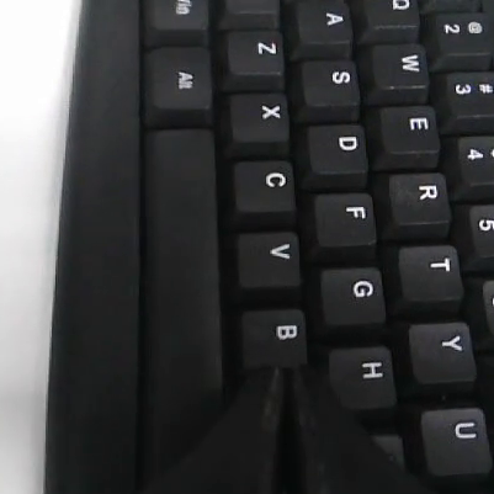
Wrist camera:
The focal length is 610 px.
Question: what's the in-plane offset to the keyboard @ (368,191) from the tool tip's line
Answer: 0.8 inches to the right, 1.5 inches up

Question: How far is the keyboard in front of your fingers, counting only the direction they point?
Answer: About 1.9 inches

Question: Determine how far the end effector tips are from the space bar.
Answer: About 1.4 inches

